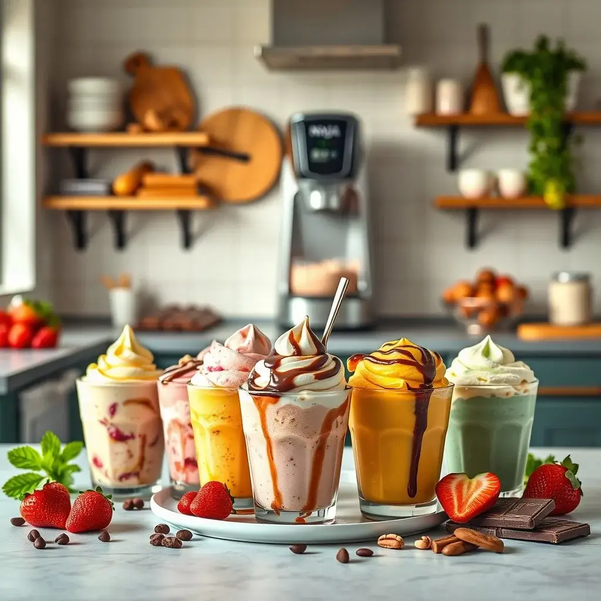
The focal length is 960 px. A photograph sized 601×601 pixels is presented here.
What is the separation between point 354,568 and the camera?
0.81 meters

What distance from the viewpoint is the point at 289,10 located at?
3.12 metres

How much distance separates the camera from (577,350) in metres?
2.80

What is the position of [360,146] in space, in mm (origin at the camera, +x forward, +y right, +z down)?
(3096, 193, -495)

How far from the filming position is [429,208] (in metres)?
3.47

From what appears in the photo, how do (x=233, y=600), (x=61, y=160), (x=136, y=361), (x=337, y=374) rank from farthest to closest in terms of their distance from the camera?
(x=61, y=160) > (x=136, y=361) > (x=337, y=374) > (x=233, y=600)

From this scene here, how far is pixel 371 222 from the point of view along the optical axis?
3.45 m

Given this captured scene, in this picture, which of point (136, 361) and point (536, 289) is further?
point (536, 289)

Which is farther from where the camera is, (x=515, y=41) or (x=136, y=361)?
(x=515, y=41)

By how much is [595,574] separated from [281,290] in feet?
7.64

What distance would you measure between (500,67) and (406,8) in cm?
40

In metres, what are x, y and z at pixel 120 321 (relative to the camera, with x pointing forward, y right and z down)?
(3.40, -0.64, 0.08)

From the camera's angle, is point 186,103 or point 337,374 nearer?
point 337,374

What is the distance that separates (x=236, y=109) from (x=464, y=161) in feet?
2.76

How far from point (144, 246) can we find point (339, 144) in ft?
2.98

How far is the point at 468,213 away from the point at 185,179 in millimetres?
1005

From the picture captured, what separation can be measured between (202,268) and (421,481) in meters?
2.69

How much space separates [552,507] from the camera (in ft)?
2.96

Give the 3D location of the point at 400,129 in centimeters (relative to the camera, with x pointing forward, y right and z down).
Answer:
(346, 36, -61)

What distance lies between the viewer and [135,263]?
3561 millimetres

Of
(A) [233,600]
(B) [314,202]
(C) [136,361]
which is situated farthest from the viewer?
(B) [314,202]

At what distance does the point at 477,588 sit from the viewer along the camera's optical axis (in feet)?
2.46

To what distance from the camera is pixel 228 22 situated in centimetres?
348
